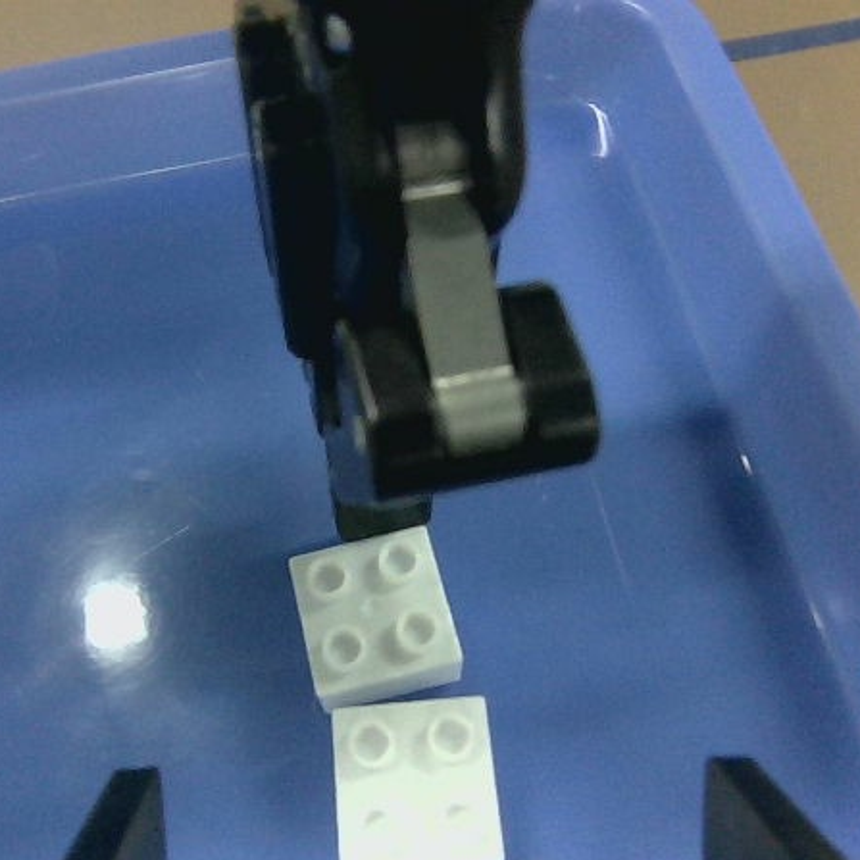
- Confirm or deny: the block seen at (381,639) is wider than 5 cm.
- no
